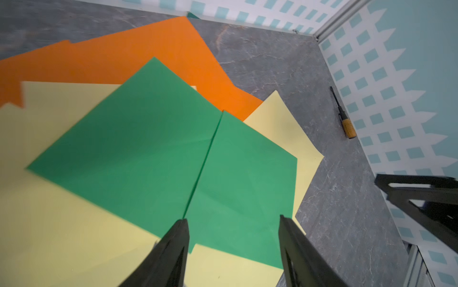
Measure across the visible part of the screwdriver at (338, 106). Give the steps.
True size: about 16.4 cm
Opposite edges: (329, 86), (352, 138)
Size in pixels = sqrt((352 - 329)^2 + (138 - 86)^2) = 57 px
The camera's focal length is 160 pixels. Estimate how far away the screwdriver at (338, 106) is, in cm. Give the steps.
Distance from the camera = focal length * true size / size in pixels = 160 * 16.4 / 57 = 46.0 cm
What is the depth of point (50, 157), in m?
0.167
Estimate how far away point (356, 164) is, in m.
0.463
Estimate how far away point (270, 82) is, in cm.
37.0
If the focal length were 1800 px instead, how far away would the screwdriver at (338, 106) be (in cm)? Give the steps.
Distance from the camera = focal length * true size / size in pixels = 1800 * 16.4 / 57 = 517.9 cm
